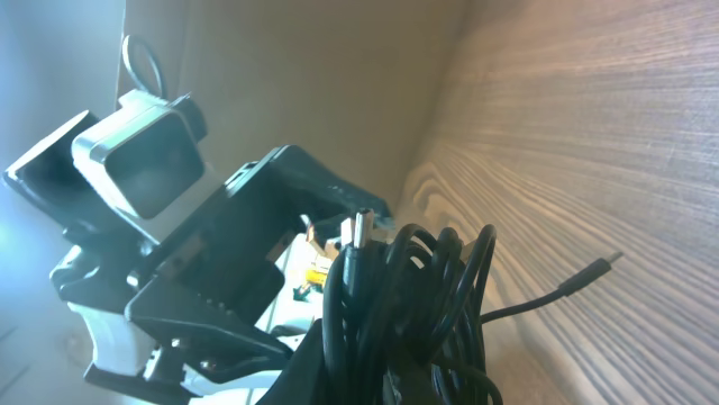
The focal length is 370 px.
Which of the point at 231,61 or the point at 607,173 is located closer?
the point at 607,173

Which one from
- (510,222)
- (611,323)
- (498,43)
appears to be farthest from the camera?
(498,43)

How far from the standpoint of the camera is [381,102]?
0.87 metres

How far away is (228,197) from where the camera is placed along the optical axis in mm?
198

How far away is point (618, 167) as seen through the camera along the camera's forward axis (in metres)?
0.30

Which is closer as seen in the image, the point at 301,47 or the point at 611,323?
the point at 611,323

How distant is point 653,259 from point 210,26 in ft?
3.01

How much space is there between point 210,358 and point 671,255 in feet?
0.96

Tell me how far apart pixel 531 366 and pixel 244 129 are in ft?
2.60

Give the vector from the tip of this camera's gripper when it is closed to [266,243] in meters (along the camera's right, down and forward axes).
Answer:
(-0.054, -0.009, 0.129)

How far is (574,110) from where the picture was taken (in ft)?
1.23

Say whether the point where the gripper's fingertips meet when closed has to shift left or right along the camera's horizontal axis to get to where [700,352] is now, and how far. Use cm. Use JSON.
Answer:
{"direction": "right", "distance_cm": 20.4}

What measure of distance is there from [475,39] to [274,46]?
0.45 meters

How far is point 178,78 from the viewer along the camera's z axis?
879mm

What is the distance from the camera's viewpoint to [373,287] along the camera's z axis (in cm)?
8.8

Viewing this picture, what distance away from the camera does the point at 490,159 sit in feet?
1.72

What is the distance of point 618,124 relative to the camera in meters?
0.32

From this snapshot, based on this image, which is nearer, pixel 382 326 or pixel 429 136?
pixel 382 326

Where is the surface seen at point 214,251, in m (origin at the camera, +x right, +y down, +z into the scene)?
(-0.076, 0.026, 0.194)

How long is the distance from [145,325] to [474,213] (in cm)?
45.8

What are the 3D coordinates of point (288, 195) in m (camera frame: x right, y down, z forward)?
(-0.041, -0.004, 0.220)

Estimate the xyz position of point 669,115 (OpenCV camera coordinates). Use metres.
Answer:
(0.236, -0.065, 0.271)

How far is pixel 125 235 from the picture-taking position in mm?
233

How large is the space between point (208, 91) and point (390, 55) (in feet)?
1.47

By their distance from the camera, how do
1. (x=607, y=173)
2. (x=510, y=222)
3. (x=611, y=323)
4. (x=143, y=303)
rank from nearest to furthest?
(x=143, y=303) < (x=611, y=323) < (x=607, y=173) < (x=510, y=222)

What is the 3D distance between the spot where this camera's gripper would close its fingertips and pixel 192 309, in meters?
0.09

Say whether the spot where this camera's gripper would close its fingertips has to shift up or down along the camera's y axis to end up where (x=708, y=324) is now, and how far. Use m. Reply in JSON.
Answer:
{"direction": "down", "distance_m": 0.037}
